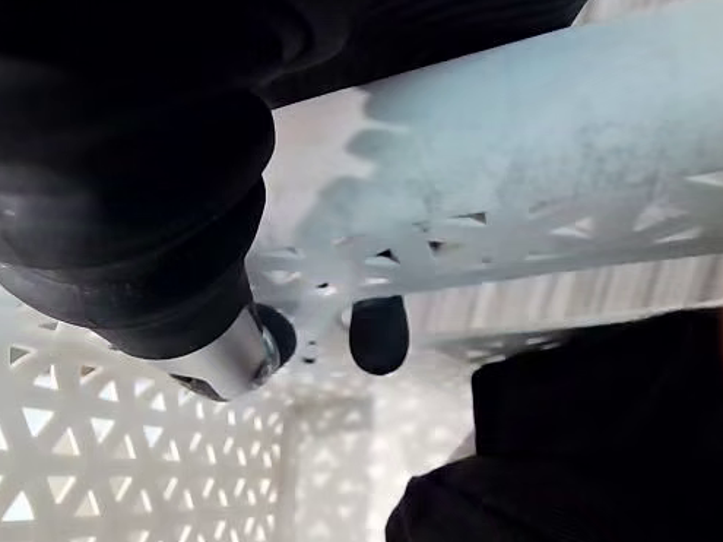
Prompt: Estimate the real-world distance between the spot at x=341, y=211 and the spot at x=199, y=325. In mm, please. No need to be exact. Don't use digits.
Response: Thirty-four millimetres

Prompt: Tell me how far it is between the spot at x=570, y=219 and the spot at x=452, y=219. In mm, please. No need to be exact. Don't use digits.
Response: Twenty millimetres

Prompt: How far are the spot at x=643, y=289 and the spot at x=462, y=265 from each other, in mm? No need to be exact. Don't use digits.
Response: Fifty-eight millimetres

Prompt: Is the spot at x=570, y=219 more than 54 millimetres from where the picture was taken? Yes or no?
Response: Yes

Prompt: What's the range from the camera to the spot at x=341, y=211, in mm? No need to be exact. Don't use digits.
Response: Eighty-seven millimetres

Prompt: is the spot at x=643, y=289 more distant from the lens than the spot at x=452, y=219
Yes or no?
Response: Yes

Prompt: What distance separates the spot at x=603, y=51 from the camera, in mm? No need to be exact. Don't use digits.
Response: Sixty-five millimetres

Prompt: Quick sanity check: the spot at x=462, y=265 more than 50 millimetres out from the camera? Yes or no?
Response: Yes

